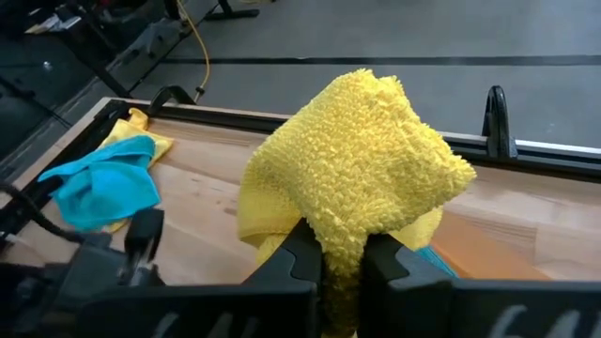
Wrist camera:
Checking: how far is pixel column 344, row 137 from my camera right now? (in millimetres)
Roughly 88 mm.
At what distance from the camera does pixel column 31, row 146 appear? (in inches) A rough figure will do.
Roughly 109 in.
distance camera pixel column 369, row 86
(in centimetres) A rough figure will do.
Roughly 9 cm.
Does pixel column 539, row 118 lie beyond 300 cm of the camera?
No.
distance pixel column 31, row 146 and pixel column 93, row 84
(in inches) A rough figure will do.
Roughly 34 in.
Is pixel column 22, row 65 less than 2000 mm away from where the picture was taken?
No.
